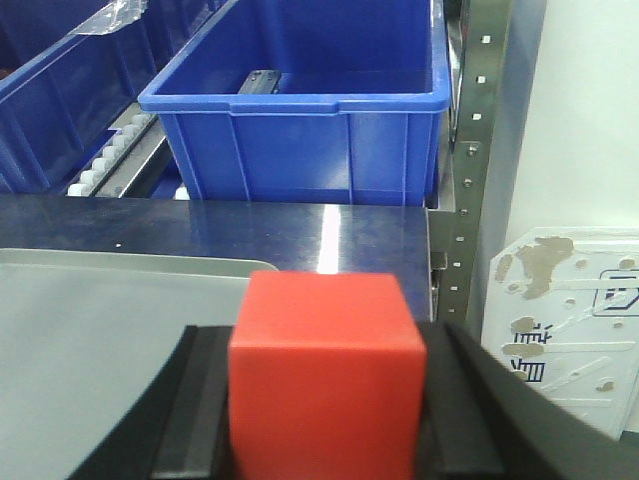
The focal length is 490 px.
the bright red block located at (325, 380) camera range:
83 mm.
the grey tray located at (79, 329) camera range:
441 mm.
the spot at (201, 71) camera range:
699 mm.
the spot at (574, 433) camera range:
73 mm.
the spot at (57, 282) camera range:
503 mm.
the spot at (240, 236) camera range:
565 mm.
